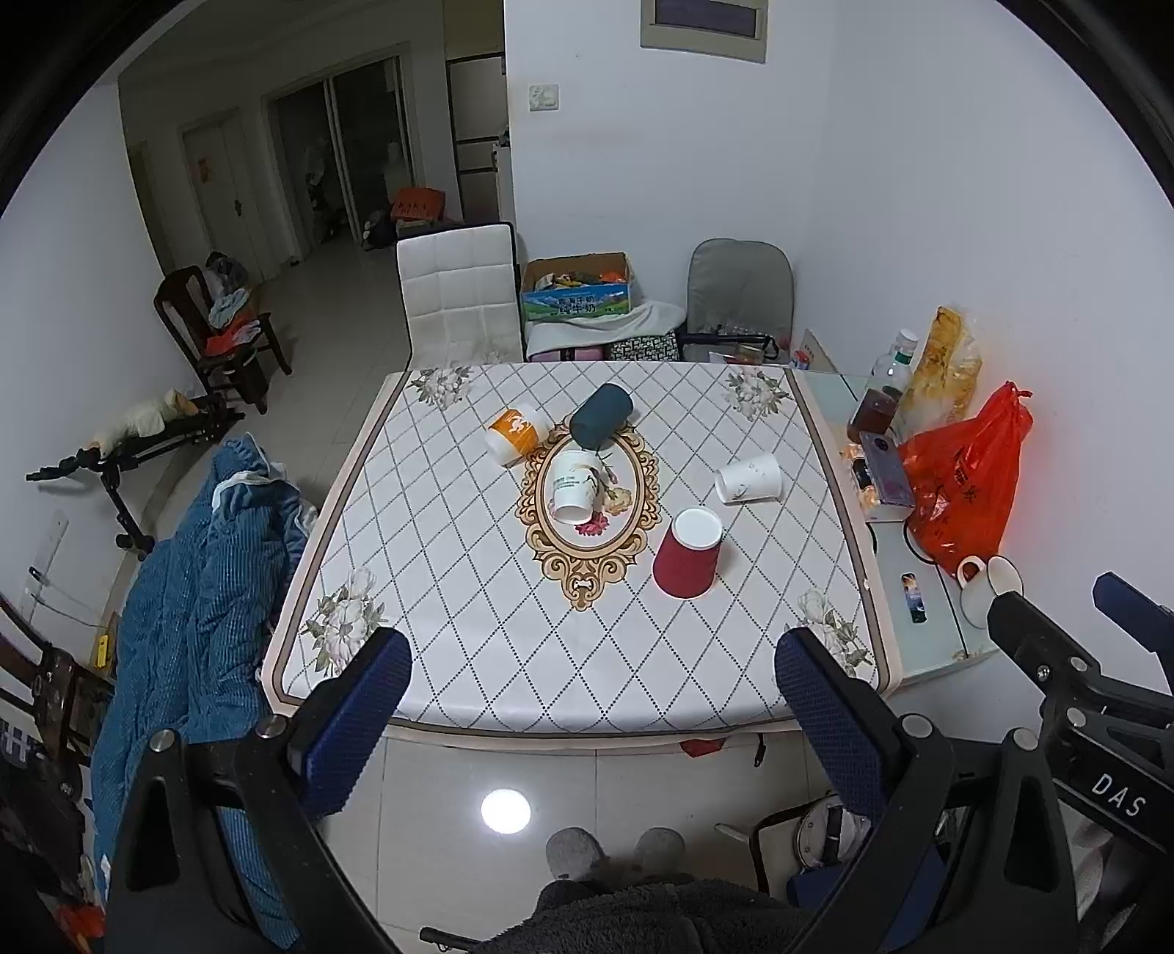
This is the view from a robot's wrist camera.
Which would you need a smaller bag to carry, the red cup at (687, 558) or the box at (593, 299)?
The red cup
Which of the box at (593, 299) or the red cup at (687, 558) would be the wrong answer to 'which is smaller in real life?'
The box
